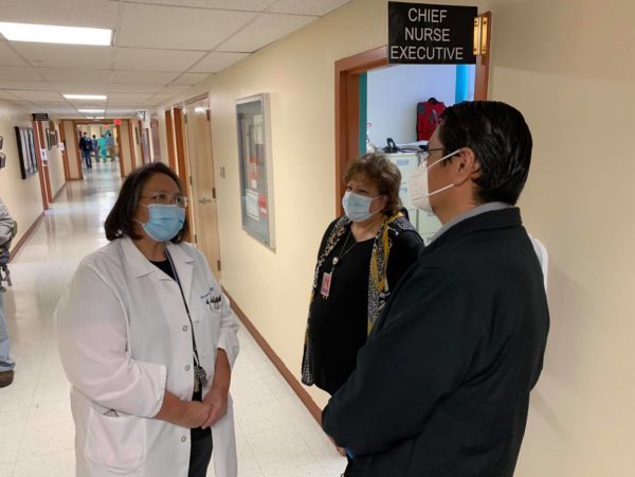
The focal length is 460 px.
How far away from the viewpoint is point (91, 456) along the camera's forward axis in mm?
1396

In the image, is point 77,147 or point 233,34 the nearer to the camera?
point 233,34

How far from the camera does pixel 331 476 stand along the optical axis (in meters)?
2.43

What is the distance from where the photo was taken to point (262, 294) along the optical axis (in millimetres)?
3789

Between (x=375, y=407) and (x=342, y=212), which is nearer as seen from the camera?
(x=375, y=407)

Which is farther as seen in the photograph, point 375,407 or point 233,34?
point 233,34

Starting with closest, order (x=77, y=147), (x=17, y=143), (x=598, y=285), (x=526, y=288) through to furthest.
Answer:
(x=526, y=288) < (x=598, y=285) < (x=17, y=143) < (x=77, y=147)

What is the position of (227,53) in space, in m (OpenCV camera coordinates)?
(-0.67, -1.36, 3.39)

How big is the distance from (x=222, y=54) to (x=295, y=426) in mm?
2655

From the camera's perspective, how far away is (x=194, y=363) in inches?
60.6

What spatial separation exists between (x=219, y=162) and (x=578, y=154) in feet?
13.0

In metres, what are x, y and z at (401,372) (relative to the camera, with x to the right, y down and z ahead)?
(0.16, 0.25, 0.85)

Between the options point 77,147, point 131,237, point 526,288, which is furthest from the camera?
point 77,147

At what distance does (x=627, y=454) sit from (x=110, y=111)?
11373mm

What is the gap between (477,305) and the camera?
2.68 ft

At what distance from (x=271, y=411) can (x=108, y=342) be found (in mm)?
1874

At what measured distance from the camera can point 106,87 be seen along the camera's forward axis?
5.44 metres

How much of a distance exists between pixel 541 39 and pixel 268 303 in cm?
282

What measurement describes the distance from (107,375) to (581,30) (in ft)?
5.20

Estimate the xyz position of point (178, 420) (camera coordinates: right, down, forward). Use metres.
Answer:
(-0.44, 0.57, 1.45)

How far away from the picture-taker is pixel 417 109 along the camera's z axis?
388 cm

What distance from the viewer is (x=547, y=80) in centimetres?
127

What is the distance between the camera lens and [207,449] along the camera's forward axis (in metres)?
1.67
